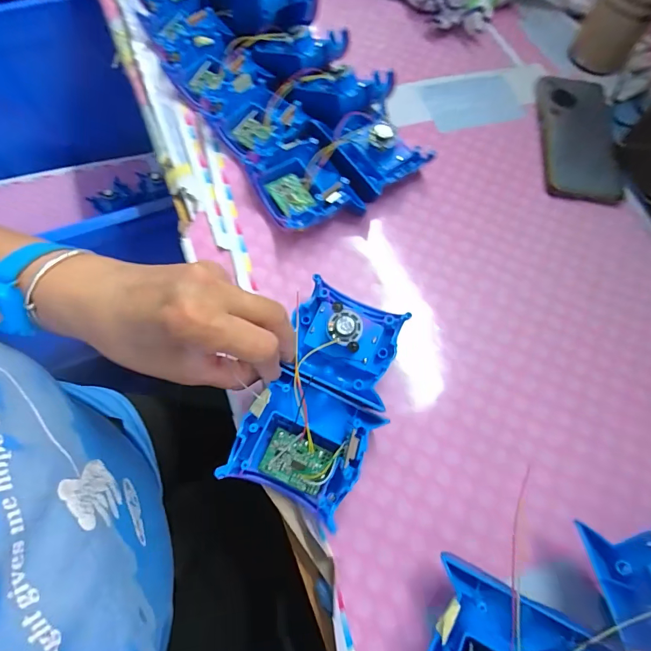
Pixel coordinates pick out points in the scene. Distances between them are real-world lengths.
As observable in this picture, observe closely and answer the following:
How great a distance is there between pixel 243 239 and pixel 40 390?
195 millimetres

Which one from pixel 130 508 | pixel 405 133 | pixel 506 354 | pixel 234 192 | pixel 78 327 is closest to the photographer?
pixel 78 327

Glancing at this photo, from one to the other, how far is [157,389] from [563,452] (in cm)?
44.7

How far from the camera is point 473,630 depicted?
0.21 m

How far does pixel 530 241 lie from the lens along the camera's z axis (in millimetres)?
372

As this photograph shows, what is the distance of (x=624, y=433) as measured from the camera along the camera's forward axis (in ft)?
0.98

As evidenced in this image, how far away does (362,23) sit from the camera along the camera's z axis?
48.8cm

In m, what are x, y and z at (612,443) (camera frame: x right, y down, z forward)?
(0.221, 0.091, 0.298)

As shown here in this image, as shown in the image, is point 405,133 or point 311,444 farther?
point 405,133

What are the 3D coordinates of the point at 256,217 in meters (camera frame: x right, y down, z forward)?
(-0.065, -0.102, 0.364)

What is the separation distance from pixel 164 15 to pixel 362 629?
1.982 feet

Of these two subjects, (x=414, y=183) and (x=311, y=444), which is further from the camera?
(x=414, y=183)

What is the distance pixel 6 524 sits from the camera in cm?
19.1

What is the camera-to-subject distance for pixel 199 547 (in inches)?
14.88

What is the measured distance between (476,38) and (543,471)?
48.6 centimetres

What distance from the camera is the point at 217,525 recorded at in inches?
15.59

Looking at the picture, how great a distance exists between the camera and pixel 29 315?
0.811ft

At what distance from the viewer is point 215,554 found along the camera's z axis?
1.231 feet

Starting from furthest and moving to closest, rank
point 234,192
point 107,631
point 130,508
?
point 234,192
point 130,508
point 107,631

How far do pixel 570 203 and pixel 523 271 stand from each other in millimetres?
99

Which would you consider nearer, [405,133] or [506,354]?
[506,354]

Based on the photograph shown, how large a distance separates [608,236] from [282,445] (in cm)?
36.6

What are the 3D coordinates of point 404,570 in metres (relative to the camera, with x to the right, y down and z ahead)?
(0.053, 0.163, 0.258)
